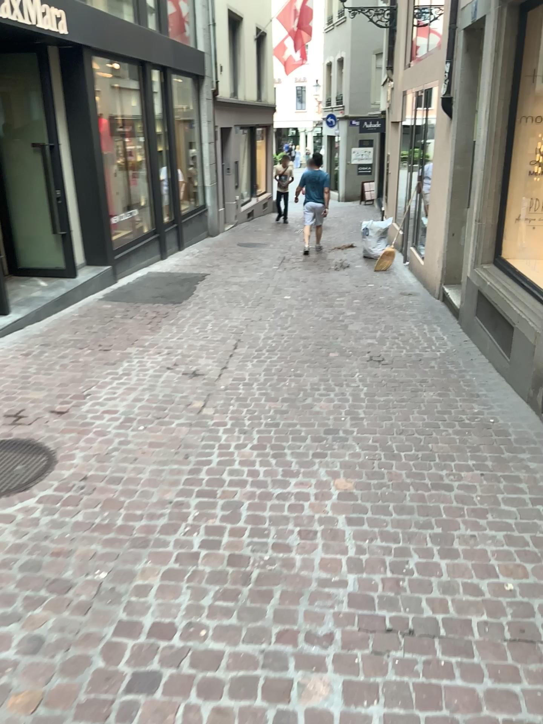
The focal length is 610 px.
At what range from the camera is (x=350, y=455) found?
10.9 ft

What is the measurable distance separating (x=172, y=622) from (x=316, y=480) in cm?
115

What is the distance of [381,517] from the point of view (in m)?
2.73

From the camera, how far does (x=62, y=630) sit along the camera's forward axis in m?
2.12

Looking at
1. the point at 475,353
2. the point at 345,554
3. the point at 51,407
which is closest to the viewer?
the point at 345,554

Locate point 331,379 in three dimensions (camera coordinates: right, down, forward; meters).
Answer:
(0.45, 0.19, 4.51)

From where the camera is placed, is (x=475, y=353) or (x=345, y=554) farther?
(x=475, y=353)

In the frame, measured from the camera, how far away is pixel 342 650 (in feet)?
6.55

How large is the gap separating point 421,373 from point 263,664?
2.95 meters

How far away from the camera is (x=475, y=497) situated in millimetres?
2855

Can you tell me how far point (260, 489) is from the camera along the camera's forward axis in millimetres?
3021

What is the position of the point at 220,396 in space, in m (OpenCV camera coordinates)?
(-0.35, 0.30, 4.27)

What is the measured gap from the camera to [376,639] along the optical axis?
204 centimetres

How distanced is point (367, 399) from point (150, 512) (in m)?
1.82

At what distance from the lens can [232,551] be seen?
252cm

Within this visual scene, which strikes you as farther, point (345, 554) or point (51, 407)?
point (51, 407)

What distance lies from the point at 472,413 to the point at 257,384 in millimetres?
1522

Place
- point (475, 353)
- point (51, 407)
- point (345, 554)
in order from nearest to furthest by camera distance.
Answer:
point (345, 554)
point (51, 407)
point (475, 353)

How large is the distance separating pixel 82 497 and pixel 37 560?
492mm

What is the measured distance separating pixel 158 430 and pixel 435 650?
7.21ft

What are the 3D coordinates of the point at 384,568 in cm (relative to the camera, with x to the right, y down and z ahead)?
(45, 85, 239)

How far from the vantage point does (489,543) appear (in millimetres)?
2525
